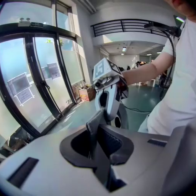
Operator: What is the distance between the camera and the surface at [78, 53] (feet)?
Robot: 6.4 feet
Operator: Which sits closer to the camera, the surface at [53, 91] or the surface at [66, 116], in this frame?
Robot: the surface at [53, 91]
Operator: Camera distance of the surface at [101, 43] (feet)?
Robot: 8.0 feet
